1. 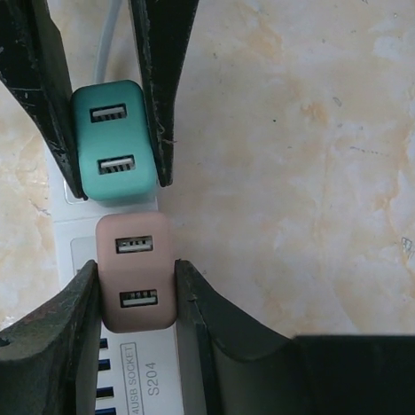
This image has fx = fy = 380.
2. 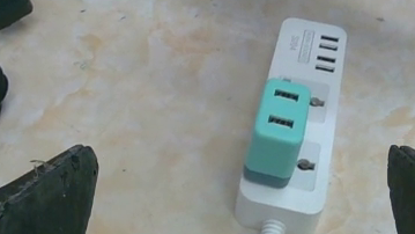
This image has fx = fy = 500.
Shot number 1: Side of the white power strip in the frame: left.
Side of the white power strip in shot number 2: right.
